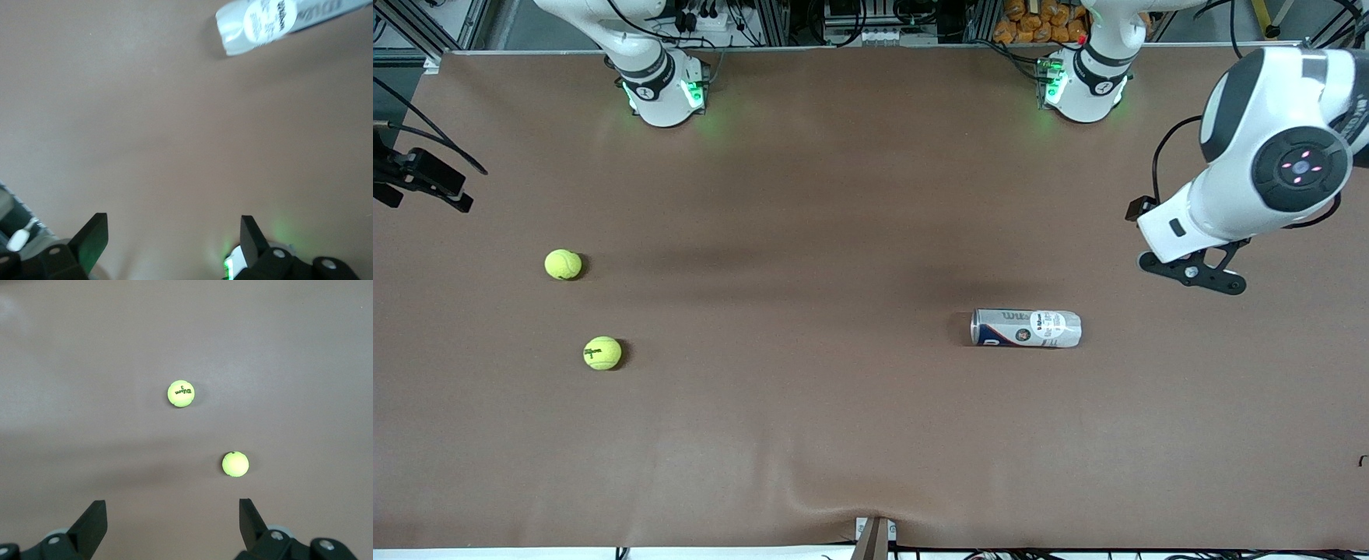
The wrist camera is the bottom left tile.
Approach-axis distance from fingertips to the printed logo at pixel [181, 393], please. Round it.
Approximately 40 centimeters.
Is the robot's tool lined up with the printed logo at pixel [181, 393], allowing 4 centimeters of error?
No.
